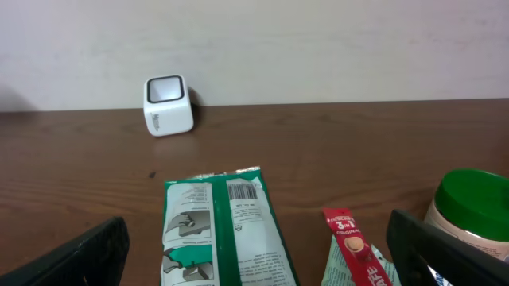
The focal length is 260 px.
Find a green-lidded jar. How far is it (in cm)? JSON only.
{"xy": [469, 207], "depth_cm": 20.8}
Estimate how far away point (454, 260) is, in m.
0.064
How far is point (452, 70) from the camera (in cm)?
53.8
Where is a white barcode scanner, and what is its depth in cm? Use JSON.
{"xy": [167, 102], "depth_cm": 49.0}
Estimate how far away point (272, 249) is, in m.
0.263
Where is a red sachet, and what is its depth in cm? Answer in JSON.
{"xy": [367, 269], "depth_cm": 21.9}
